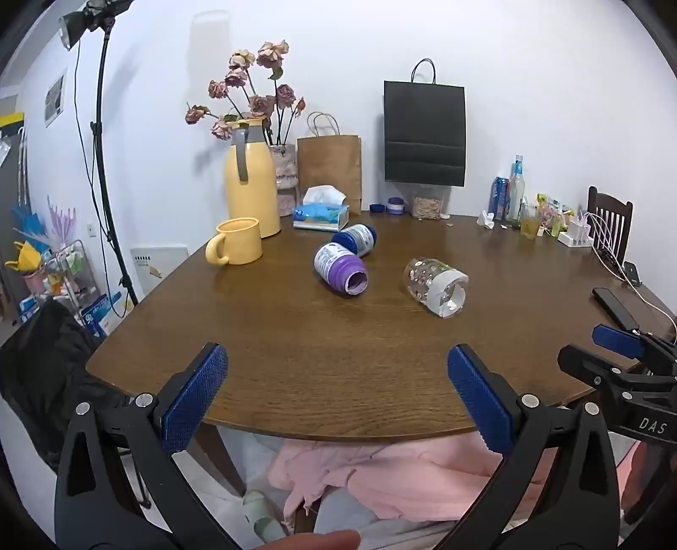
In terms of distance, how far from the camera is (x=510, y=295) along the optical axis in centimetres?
39.7

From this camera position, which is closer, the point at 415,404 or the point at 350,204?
the point at 415,404

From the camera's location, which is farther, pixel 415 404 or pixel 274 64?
pixel 274 64

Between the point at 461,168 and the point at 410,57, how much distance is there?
43.1 cm

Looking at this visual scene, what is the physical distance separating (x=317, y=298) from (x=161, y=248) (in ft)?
3.37

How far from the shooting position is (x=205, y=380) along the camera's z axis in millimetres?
84

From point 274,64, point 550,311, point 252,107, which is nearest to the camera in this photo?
point 550,311

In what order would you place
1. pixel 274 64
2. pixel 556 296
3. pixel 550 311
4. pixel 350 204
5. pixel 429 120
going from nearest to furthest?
pixel 550 311, pixel 556 296, pixel 274 64, pixel 429 120, pixel 350 204

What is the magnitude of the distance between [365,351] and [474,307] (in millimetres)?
201

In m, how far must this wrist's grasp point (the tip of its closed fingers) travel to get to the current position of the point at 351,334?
0.21

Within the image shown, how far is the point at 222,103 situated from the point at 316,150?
41.8 cm

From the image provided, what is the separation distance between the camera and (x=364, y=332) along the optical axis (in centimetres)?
33.5

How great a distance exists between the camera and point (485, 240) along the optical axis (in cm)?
64.7

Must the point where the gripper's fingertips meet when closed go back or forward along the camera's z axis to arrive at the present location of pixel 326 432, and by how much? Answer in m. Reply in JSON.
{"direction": "forward", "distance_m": 0.077}

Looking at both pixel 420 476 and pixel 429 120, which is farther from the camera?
pixel 429 120

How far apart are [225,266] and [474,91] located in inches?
37.77

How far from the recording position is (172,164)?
85.9 cm

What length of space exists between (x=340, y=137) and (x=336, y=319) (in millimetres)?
627

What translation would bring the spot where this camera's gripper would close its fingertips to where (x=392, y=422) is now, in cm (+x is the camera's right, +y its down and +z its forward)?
(5.4, 11.0, 8.4)

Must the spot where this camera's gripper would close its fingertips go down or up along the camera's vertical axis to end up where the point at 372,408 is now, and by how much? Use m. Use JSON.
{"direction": "down", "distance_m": 0.102}

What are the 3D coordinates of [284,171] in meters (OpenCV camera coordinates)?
(-0.163, -0.306, 0.761)

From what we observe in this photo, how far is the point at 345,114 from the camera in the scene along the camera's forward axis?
29.87 inches

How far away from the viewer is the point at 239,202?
23.41 inches

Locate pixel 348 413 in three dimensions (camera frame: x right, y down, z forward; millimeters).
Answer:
(12, 139, 226)

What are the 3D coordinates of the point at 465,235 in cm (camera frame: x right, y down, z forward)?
(36.7, -9.7, 67.1)

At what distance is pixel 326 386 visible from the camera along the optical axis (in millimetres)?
256

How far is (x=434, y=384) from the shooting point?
25.1 cm
